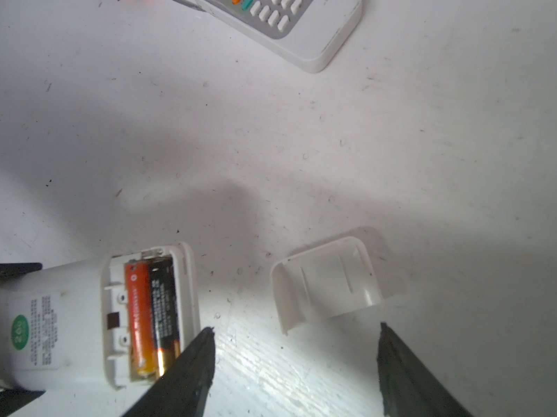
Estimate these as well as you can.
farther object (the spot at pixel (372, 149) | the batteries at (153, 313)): the spot at pixel (372, 149)
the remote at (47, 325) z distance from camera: 11.6cm
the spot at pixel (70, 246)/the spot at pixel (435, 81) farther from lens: the spot at pixel (70, 246)
